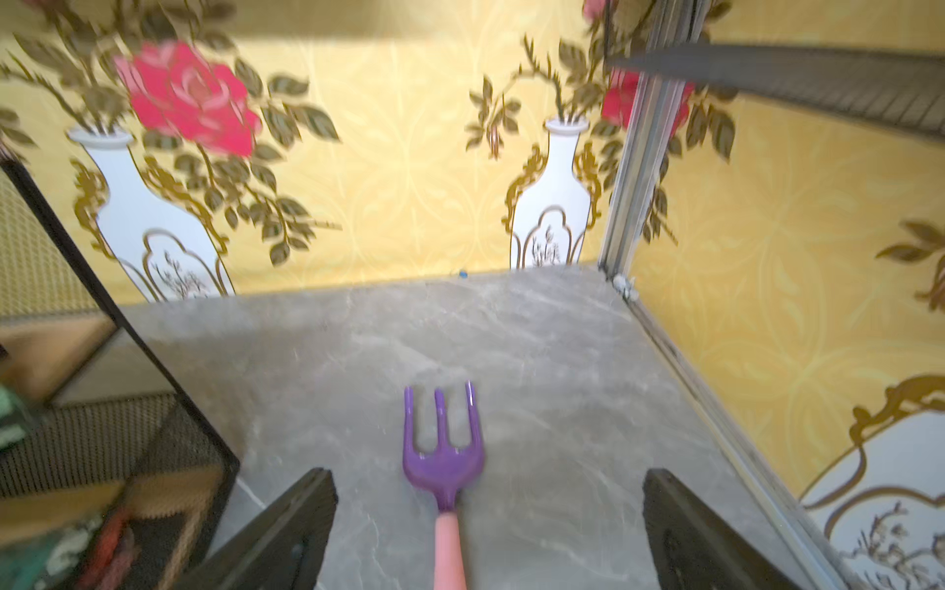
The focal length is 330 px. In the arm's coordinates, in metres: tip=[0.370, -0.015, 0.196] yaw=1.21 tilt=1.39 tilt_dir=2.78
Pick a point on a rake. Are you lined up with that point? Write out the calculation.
Rake: pixel (444, 450)
Spot straight below the gripper: below the picture
Error right in the picture ≈ -0.032 m
Error up in the picture ≈ 0.117 m
Picture right, in the arm's axes = (cos(yaw), sin(yaw)) = (cos(1.21), sin(1.21)) = (0.353, 0.936)
Picture up, in the arm's axes = (-sin(yaw), cos(yaw)) = (-0.936, 0.353)
Move = error right * picture right + error up * picture up = -0.032 * (0.353, 0.936) + 0.117 * (-0.936, 0.353) = (-0.121, 0.011) m
New position = tip + move = (0.370, -0.015) + (-0.121, 0.011) = (0.249, -0.004) m
Distance to move = sqrt((-0.121)^2 + 0.011^2) = 0.121 m
Lined up (within 0.02 m)? 0.121 >= 0.02, so no
